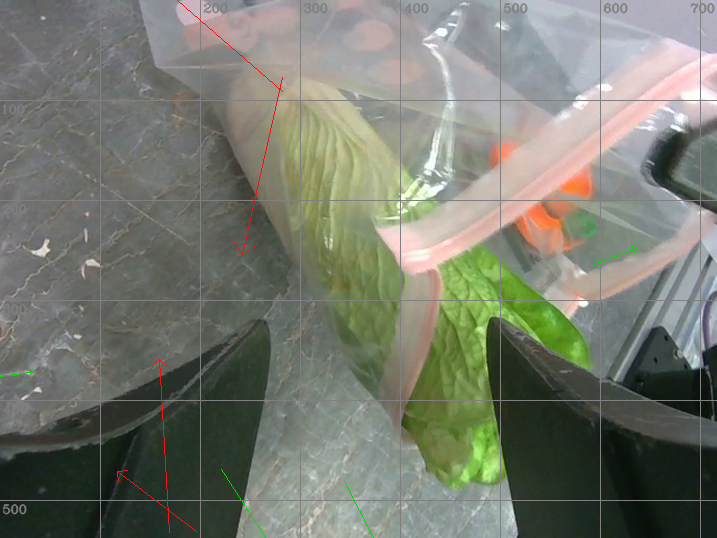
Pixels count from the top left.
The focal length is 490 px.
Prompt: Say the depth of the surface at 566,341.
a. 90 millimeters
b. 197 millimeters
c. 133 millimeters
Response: b.

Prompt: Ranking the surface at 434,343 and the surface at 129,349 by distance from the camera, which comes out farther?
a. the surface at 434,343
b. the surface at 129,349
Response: b.

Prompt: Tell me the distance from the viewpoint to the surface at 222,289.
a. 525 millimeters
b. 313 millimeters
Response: b.

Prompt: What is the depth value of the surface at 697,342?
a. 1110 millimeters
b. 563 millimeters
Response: b.

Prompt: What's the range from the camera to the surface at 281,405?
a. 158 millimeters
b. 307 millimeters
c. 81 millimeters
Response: b.

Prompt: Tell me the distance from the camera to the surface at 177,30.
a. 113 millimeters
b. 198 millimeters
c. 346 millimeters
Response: c.

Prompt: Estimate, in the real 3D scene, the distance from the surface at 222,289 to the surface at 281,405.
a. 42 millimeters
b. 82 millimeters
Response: b.

